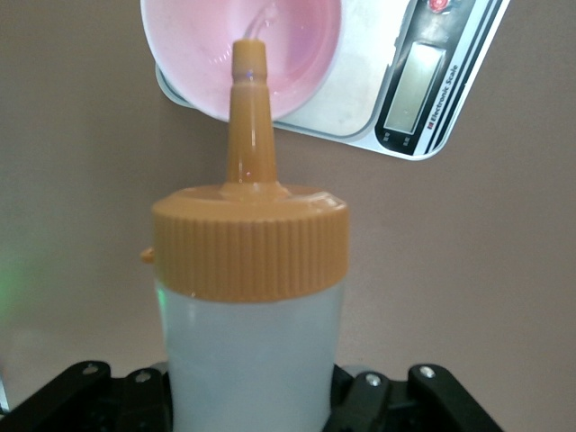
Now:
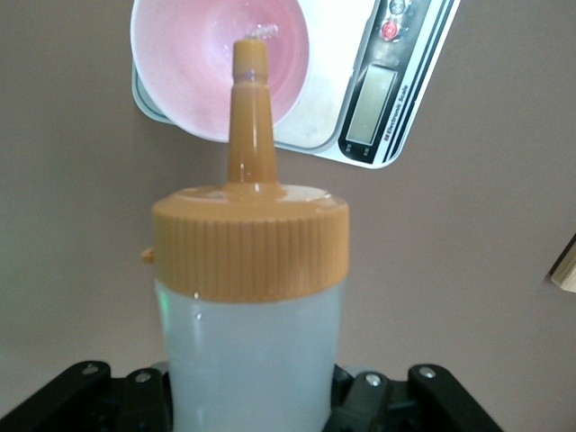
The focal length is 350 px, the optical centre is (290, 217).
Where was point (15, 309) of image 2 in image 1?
[48, 293]
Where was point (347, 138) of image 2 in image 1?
[385, 125]
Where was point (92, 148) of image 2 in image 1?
[118, 134]
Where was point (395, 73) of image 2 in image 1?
[443, 51]
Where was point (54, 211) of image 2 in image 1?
[82, 198]
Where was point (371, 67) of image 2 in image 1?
[415, 44]
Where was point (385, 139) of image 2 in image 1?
[429, 128]
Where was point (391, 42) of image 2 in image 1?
[439, 15]
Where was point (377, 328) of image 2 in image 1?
[411, 334]
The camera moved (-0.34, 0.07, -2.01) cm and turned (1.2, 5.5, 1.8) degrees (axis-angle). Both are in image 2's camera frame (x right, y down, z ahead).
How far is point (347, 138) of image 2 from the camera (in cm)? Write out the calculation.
In image 1: (385, 125)
Lens distortion: small
Corrected for the turn = (385, 125) rotated by (-1.2, -5.5, -1.8) degrees = (347, 132)
Disparity in y = 132 − 138 = -6 px, too small to triangulate
Depth ≈ 26.3 cm
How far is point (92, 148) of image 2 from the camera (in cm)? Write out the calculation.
In image 1: (118, 134)
Lens distortion: small
Corrected for the turn = (118, 134) rotated by (-1.2, -5.5, -1.8) degrees = (72, 144)
Disparity in x = 72 − 92 = -20 px
Pixels from centre = 72 − 290 = -218 px
Depth = (focal length × move right − pixels from centre × move ahead) ÷ disparity = (350 × (-0.34) − (-218) × (-2.01)) ÷ (-20) = (-119 − 438.18) ÷ (-20) = -557.18 ÷ (-20) = 27.9 cm
